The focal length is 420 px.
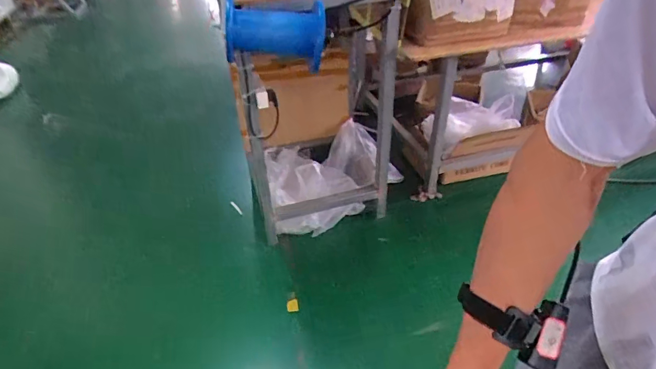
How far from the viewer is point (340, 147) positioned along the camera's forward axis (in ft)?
6.47

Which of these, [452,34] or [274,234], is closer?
[452,34]

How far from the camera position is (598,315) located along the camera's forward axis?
47.5cm

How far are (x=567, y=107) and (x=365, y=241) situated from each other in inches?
58.38

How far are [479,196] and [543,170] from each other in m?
1.65

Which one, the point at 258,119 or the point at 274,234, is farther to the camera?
the point at 274,234

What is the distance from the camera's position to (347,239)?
178.6 cm

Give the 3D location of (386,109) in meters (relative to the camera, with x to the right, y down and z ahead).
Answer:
(0.246, -0.313, 1.732)

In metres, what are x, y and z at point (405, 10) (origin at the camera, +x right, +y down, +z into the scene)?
(0.261, -0.591, 1.405)

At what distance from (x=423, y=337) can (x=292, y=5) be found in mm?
1091

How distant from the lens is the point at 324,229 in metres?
1.75

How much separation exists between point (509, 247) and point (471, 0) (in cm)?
113.6

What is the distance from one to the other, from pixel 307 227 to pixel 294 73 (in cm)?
68.8

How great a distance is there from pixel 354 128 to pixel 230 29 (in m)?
1.00

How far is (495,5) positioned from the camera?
138.3cm

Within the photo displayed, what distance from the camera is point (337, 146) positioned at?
6.470 feet

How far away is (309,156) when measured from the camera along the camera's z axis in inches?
81.38

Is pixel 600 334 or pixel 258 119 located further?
pixel 258 119

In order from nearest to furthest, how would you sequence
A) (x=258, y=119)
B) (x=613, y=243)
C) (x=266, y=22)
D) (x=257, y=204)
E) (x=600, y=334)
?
(x=600, y=334)
(x=613, y=243)
(x=266, y=22)
(x=258, y=119)
(x=257, y=204)

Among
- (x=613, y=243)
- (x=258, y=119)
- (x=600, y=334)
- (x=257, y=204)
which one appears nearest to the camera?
(x=600, y=334)

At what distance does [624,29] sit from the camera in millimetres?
266

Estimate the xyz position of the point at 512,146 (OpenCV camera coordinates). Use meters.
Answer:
(0.884, -0.181, 1.983)

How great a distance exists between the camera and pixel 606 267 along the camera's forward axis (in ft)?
1.60
